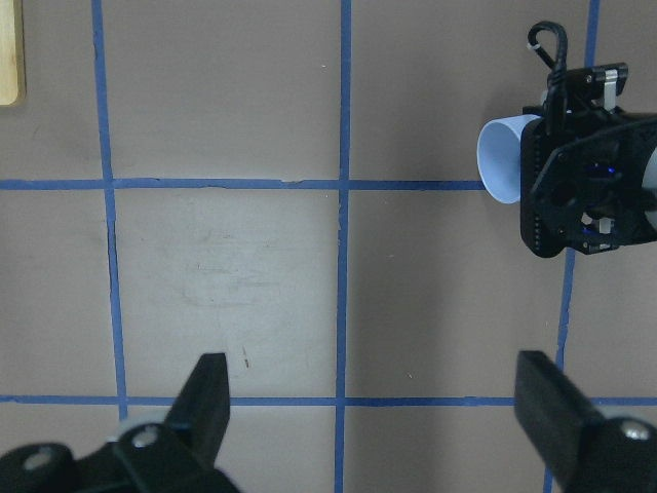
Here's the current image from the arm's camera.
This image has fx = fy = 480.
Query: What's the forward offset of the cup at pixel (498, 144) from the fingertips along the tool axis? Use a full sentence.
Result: The cup at pixel (498, 144) lies ahead of the gripper tips, along the gripper axis, by 0.321 m.
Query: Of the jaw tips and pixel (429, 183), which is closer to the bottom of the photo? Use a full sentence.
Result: The jaw tips are closer to the bottom edge than pixel (429, 183).
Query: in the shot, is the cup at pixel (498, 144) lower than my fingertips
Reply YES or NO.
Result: NO.
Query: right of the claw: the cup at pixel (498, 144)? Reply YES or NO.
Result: YES.
